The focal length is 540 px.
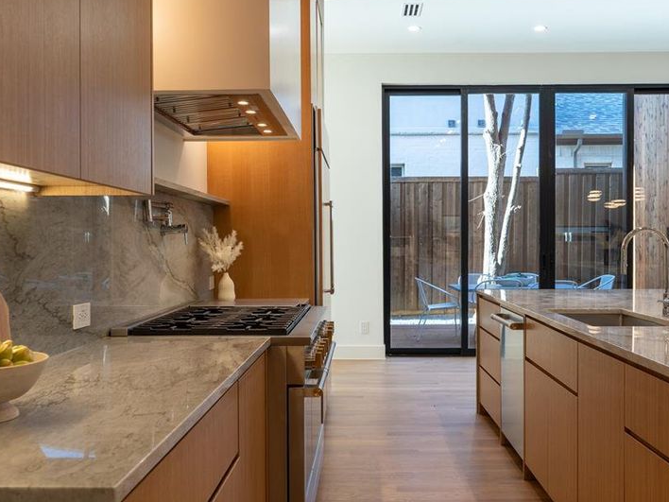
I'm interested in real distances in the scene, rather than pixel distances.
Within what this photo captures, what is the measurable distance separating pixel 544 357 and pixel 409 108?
378cm

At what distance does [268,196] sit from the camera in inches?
128

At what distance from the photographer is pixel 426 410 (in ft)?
12.2

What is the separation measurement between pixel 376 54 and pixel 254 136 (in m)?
3.19

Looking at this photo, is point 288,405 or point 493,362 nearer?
point 288,405

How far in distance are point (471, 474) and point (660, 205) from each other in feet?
13.8

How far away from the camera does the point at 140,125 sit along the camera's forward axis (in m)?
1.54

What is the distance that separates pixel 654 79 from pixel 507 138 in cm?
159

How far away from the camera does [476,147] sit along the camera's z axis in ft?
18.2

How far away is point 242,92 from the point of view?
1908 millimetres

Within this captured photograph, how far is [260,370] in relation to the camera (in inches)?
70.4

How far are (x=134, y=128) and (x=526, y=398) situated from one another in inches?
83.5

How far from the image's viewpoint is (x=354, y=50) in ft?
17.5

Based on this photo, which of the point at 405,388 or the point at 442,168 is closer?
the point at 405,388

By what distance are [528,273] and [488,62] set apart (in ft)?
7.22

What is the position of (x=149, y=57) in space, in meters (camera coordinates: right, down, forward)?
(-0.53, -0.56, 1.59)

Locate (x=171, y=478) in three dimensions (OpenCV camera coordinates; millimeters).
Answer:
(-293, 410, 978)

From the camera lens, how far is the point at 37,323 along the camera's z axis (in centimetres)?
155

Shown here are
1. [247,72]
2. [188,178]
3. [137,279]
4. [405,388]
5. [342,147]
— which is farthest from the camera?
[342,147]

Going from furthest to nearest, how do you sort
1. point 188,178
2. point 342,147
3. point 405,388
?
point 342,147 > point 405,388 > point 188,178

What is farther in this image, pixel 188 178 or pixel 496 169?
pixel 496 169

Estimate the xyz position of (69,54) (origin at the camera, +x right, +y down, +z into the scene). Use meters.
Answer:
(-0.55, -0.41, 1.15)

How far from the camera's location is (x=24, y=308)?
58.6 inches
